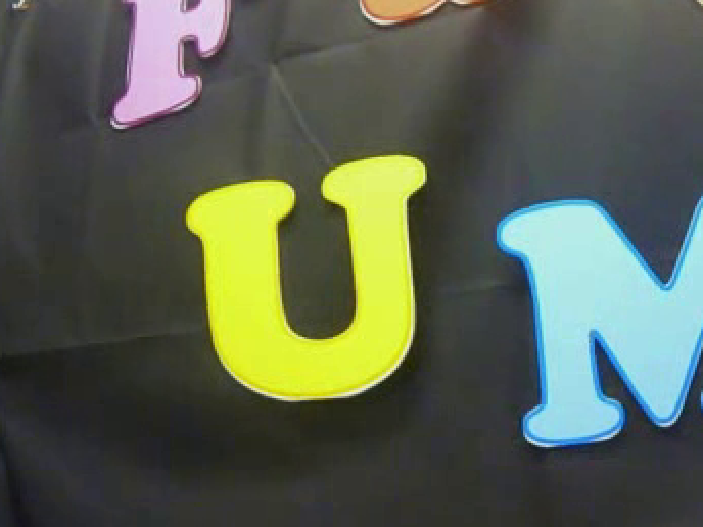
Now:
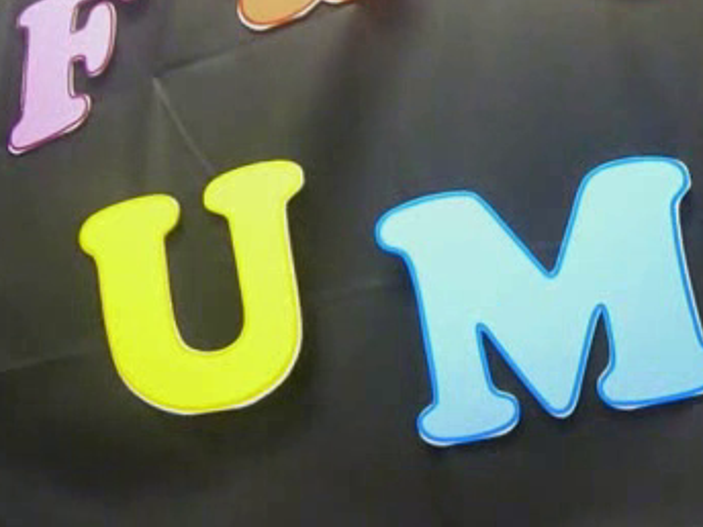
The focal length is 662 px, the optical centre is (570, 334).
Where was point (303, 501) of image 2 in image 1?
[399, 494]
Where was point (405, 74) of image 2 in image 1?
[530, 80]
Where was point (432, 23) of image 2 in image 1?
[556, 31]
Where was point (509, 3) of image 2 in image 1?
[633, 17]
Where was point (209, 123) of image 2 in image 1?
[328, 113]
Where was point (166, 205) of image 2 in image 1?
[281, 191]
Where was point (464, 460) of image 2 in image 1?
[565, 463]
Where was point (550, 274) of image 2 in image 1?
[665, 287]
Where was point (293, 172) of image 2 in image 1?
[416, 169]
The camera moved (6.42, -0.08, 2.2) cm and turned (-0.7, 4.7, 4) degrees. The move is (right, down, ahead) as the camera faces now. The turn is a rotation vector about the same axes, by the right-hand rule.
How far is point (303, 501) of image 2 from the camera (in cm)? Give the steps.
In image 1: (399, 494)
Lens distortion: too large to triangulate
Depth: about 70.2 cm
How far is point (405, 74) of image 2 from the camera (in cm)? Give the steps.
In image 1: (530, 80)
Lens distortion: too large to triangulate
Depth: about 71.4 cm
